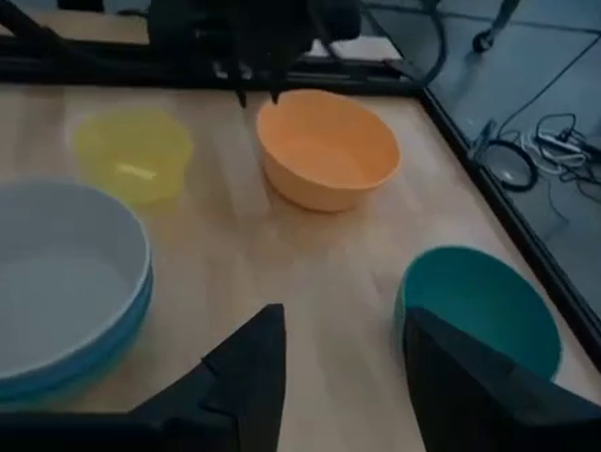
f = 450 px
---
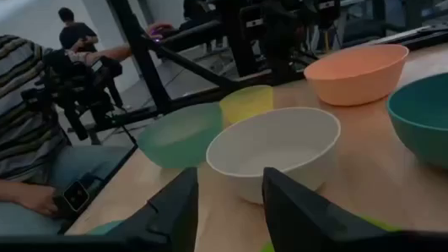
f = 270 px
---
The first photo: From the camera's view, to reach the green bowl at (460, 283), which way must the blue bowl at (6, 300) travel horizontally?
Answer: right
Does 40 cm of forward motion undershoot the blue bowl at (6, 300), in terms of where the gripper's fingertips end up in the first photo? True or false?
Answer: false
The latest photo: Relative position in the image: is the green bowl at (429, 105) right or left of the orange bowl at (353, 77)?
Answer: right
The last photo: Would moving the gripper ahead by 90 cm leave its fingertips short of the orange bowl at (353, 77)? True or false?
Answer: false
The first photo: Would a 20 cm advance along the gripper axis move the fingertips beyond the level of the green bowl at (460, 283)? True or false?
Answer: false
